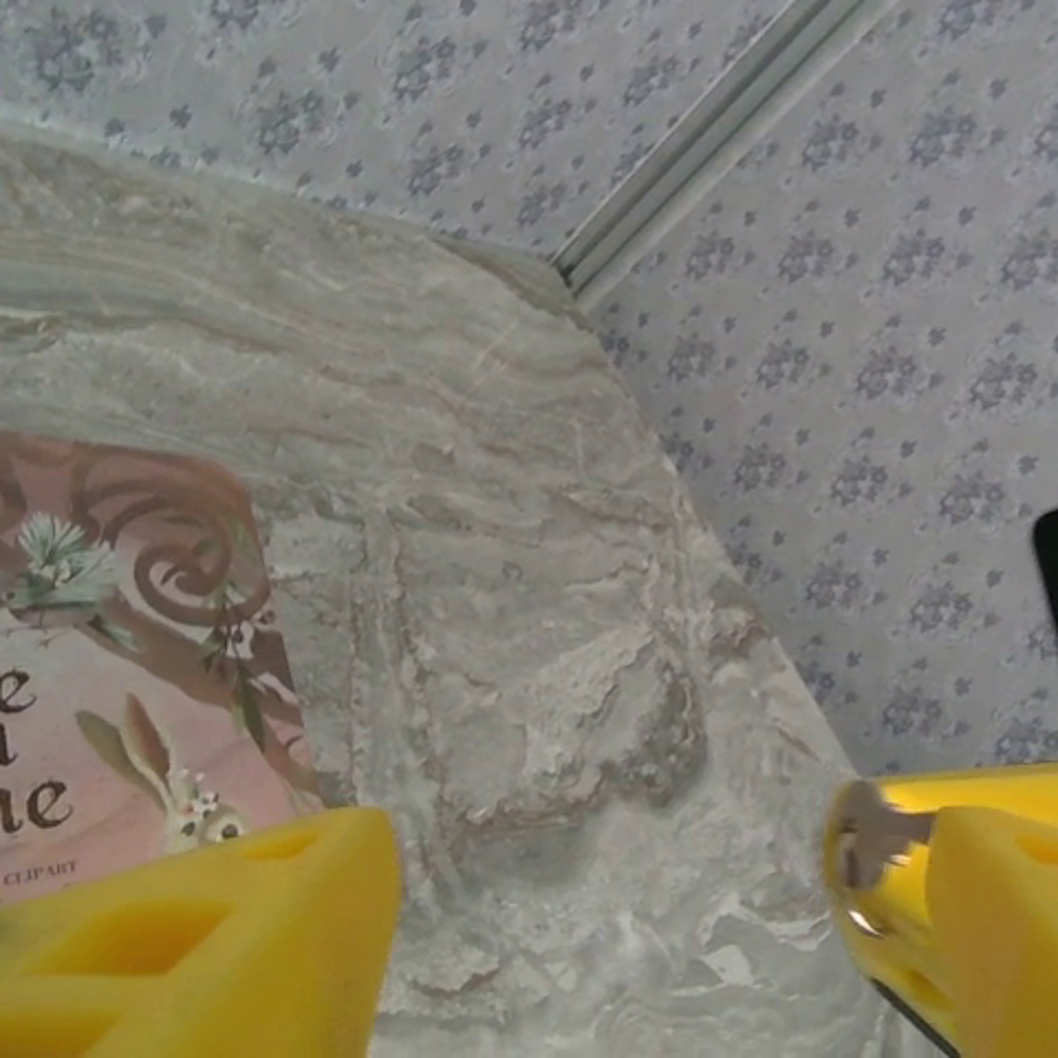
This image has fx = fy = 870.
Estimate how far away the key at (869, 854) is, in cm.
11.6
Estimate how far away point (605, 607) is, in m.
0.526
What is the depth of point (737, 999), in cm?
42.7
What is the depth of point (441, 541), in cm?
45.6
